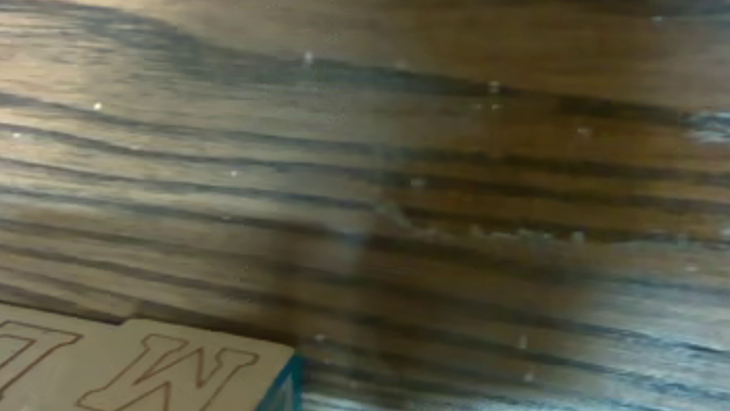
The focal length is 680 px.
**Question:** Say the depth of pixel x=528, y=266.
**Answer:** 91 mm or so.

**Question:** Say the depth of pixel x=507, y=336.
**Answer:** 95 mm or so.

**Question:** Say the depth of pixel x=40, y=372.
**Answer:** 98 mm or so.

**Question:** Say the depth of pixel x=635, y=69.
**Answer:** 80 mm or so.

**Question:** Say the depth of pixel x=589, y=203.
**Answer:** 86 mm or so.

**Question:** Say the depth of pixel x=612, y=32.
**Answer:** 79 mm or so.

